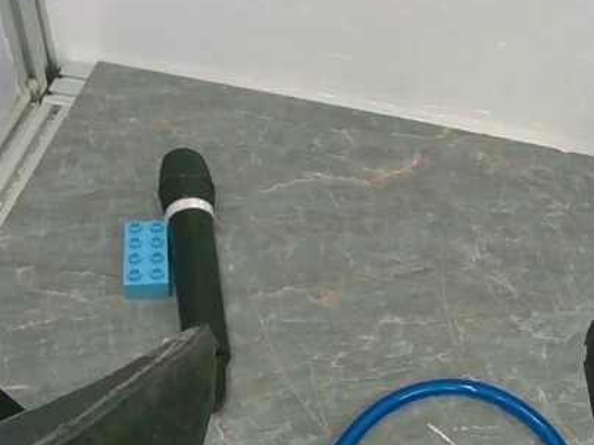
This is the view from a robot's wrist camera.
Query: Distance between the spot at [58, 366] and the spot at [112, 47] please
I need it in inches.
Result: 14.7 inches.
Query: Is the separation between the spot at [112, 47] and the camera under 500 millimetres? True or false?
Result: False.
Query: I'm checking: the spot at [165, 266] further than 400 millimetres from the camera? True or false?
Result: True.
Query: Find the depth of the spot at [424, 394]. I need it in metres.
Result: 0.463 metres.
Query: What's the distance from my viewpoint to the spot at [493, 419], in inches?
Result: 18.0 inches.
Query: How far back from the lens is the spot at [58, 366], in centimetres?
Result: 46.3 centimetres.
